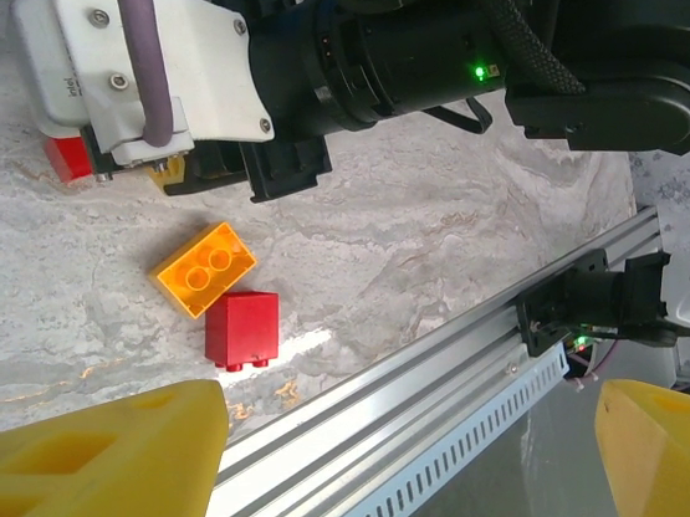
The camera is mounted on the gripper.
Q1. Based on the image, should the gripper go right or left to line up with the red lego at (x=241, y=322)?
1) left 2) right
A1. 1

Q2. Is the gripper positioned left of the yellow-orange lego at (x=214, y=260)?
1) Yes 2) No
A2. 2

